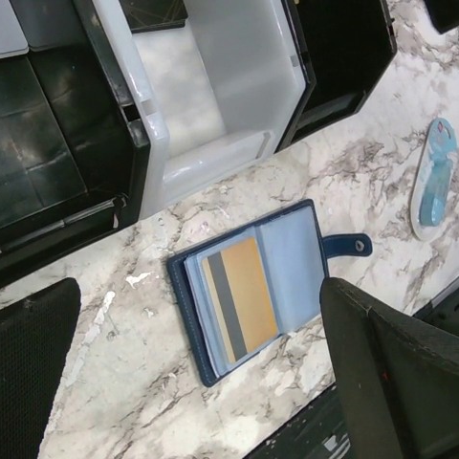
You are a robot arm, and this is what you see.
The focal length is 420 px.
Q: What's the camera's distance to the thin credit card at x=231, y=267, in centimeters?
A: The thin credit card at x=231, y=267 sits about 31.5cm away.
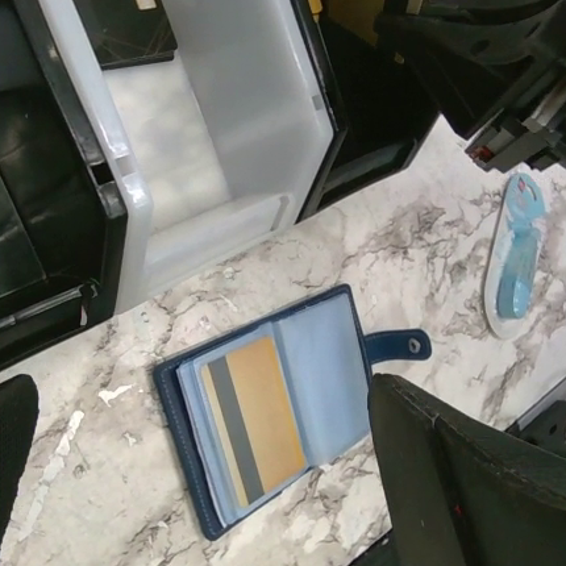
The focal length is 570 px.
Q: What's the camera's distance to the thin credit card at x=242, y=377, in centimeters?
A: The thin credit card at x=242, y=377 sits about 32.3cm away.
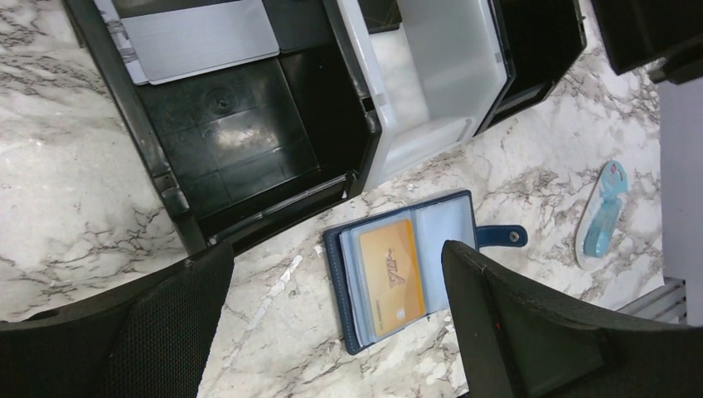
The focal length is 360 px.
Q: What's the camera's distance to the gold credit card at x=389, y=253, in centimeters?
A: The gold credit card at x=389, y=253 sits about 29.4cm away.
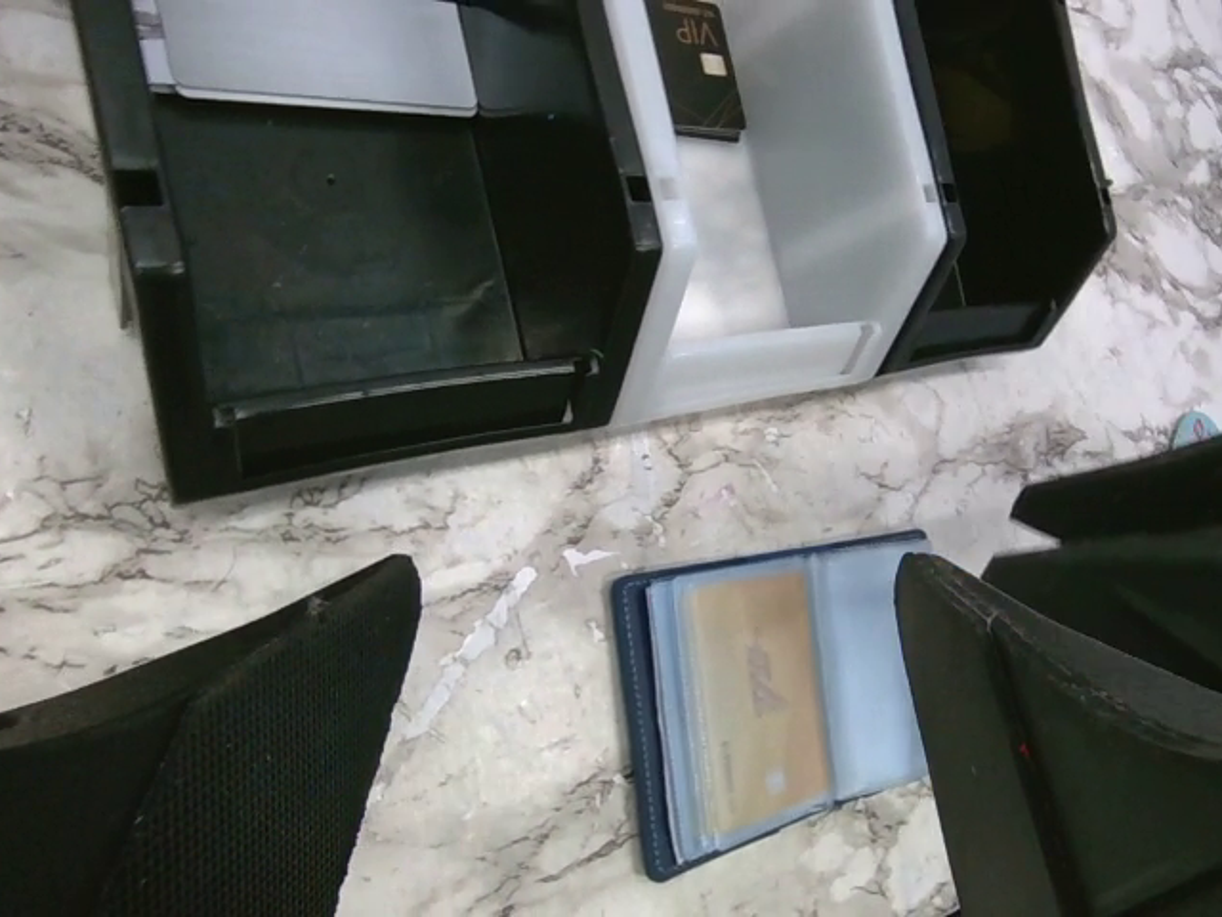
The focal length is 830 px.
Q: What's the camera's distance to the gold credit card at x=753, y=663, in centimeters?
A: The gold credit card at x=753, y=663 sits about 30.3cm away.
